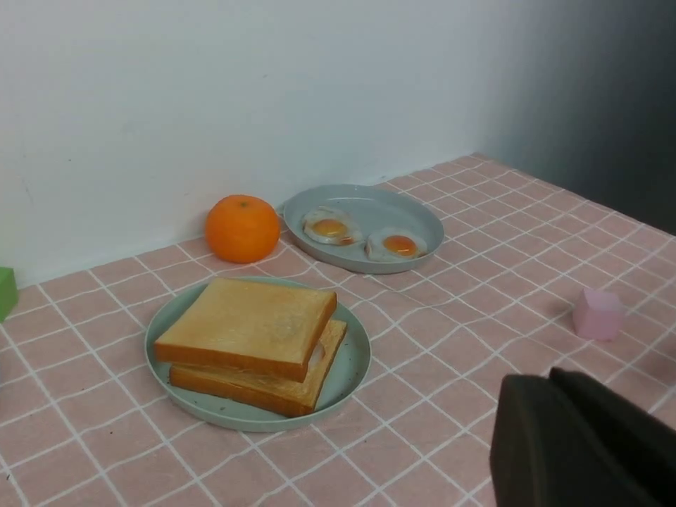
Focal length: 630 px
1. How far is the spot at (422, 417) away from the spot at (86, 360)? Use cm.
About 28.7 cm
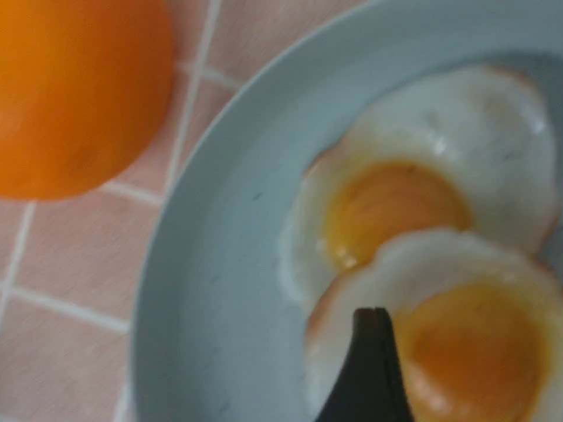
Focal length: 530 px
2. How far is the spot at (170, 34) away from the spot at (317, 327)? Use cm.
About 9.1 cm
